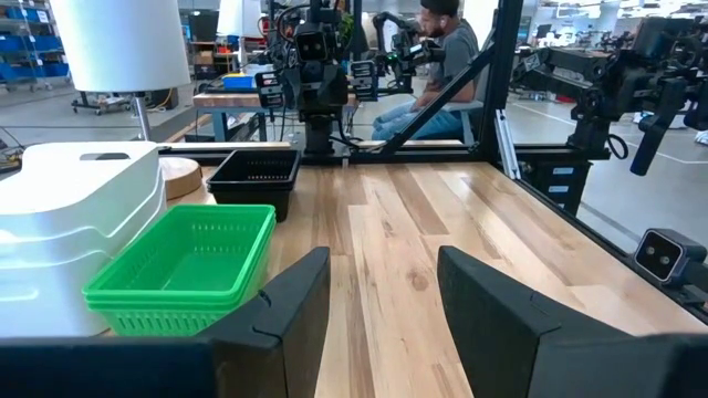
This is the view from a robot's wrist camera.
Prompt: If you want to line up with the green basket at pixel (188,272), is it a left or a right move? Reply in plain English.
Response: With respect to the fingers, the green basket at pixel (188,272) is located on the left.

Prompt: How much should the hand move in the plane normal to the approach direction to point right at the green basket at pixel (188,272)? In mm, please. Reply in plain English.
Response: In the gripper's own frame, pointing the fingers straight at the green basket at pixel (188,272) calls for a shift of 195 mm to the left and 150 mm down.

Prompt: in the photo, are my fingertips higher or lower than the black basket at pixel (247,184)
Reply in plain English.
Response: In the photo, the fingertips appear lower than the black basket at pixel (247,184).

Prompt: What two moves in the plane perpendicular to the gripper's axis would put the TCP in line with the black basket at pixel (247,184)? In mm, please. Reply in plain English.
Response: The sideways and vertical offset from the gripper's axis to the black basket at pixel (247,184) is 160 mm to the left and 87 mm down.

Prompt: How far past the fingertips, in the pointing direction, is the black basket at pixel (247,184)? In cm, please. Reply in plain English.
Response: Projected onto the approach axis, the distance from the fingertips to the black basket at pixel (247,184) comes to 36.8 cm.

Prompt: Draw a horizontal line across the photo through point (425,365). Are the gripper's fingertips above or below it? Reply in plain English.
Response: In the photo, the gripper's fingertips are above point (425,365).

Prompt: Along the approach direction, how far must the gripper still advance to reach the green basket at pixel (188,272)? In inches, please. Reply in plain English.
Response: The green basket at pixel (188,272) lies ahead of the gripper tips, along the gripper axis, by 9.6 in.

